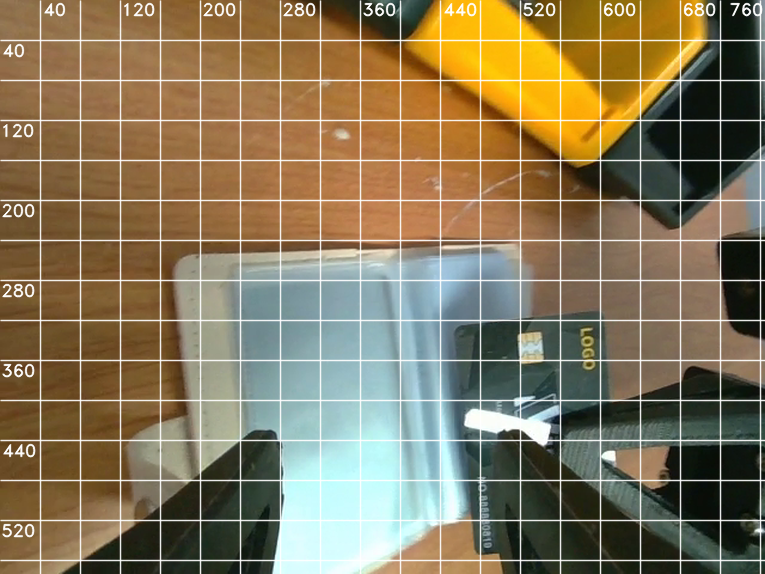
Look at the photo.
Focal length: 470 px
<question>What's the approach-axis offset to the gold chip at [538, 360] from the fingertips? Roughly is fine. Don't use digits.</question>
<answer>seven centimetres</answer>
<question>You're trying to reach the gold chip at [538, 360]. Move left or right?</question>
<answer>right</answer>
